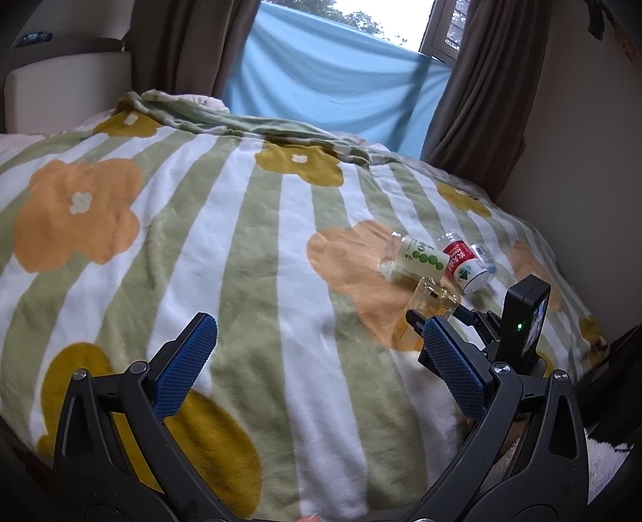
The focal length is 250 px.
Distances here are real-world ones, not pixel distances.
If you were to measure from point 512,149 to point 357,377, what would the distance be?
1780 millimetres

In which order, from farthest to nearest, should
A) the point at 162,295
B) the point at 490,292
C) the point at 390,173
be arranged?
the point at 390,173 > the point at 490,292 > the point at 162,295

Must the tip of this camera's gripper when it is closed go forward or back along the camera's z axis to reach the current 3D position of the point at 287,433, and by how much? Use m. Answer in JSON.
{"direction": "forward", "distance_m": 0.045}

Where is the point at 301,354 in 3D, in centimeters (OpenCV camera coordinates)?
(-2.1, 11.3, 24.8)

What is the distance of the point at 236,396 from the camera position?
0.188 metres

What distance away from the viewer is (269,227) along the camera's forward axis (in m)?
0.412

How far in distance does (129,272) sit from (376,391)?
13.00 inches

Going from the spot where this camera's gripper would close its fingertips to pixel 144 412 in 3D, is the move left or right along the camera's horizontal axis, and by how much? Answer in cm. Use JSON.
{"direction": "left", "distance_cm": 5.0}

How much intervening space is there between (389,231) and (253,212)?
0.950ft

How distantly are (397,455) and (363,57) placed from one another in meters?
1.375

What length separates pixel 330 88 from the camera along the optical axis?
1036 millimetres

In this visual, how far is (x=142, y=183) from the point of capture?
37.0cm

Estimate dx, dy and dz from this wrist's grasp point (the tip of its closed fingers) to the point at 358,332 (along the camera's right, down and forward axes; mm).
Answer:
(47, 70, 167)

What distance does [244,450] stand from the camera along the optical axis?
0.152 m

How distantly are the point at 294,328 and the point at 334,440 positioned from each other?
0.134 m

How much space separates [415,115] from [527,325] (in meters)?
1.428

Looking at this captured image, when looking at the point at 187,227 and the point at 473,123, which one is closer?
the point at 187,227

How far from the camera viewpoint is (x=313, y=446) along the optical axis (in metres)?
0.171

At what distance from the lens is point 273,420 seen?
0.181 meters

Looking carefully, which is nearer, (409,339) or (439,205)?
(409,339)

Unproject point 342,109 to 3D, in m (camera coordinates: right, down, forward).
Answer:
(0.109, -0.712, 1.131)

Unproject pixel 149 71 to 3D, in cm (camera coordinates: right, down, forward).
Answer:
(-72.8, -75.3, 65.4)

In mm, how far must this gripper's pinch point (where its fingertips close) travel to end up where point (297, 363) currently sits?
137

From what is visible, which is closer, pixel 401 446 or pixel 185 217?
pixel 401 446

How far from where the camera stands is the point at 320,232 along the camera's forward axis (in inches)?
17.61

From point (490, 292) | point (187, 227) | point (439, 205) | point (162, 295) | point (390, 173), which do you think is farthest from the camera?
point (390, 173)

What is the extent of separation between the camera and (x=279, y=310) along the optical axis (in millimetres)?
289
